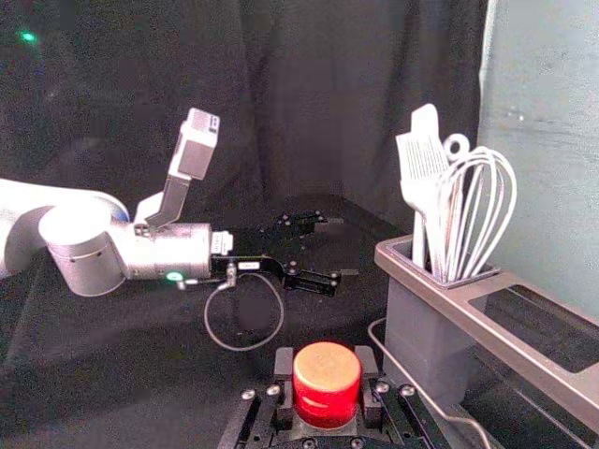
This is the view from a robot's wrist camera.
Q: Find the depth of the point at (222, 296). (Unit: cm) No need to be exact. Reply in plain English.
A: In this image, the depth of the point at (222, 296) is roughly 51 centimeters.
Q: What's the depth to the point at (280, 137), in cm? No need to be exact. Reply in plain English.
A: The distance between the lens and the point at (280, 137) is 80 centimeters.
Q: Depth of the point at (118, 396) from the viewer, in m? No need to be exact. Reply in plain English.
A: From the lens, the point at (118, 396) is about 0.35 meters away.
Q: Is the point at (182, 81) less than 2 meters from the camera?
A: Yes
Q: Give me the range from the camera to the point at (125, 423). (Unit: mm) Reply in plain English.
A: Looking through the camera, the point at (125, 423) is about 328 millimeters away.
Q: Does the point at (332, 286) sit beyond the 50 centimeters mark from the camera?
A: No
